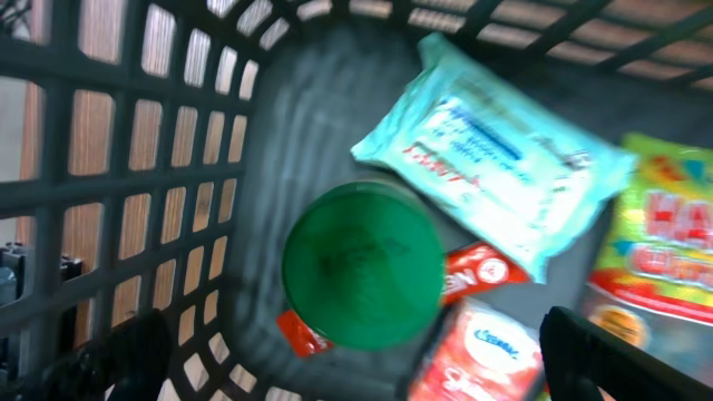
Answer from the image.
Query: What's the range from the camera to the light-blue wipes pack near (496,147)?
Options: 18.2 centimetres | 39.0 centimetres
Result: 18.2 centimetres
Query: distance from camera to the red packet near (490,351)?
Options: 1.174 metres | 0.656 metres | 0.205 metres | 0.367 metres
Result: 0.205 metres
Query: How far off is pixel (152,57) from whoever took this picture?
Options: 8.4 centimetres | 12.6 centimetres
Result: 12.6 centimetres
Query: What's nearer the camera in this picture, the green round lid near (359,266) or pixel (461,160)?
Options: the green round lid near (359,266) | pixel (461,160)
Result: the green round lid near (359,266)
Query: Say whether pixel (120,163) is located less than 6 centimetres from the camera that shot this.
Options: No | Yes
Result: No
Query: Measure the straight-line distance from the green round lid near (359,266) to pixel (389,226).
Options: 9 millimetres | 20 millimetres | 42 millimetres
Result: 20 millimetres
